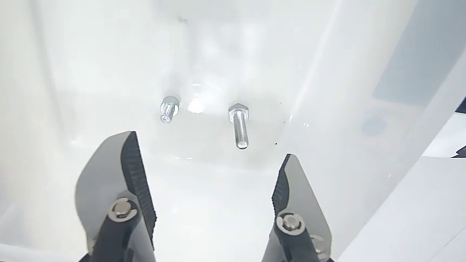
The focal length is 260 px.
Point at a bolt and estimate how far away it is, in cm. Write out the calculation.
Position in the image: (239, 113)
Endpoints: (238, 103), (238, 148)
Apparent span = 148 - 103 = 45 px
Actual span ≈ 3.1 cm
Depth = focal length × actual span / apparent span = 260 × 3.1 / 45 = 17.9 cm
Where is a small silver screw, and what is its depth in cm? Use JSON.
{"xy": [169, 105], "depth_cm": 17.6}
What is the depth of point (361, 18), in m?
0.143
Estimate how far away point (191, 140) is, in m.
0.202
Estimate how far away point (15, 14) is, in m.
0.148
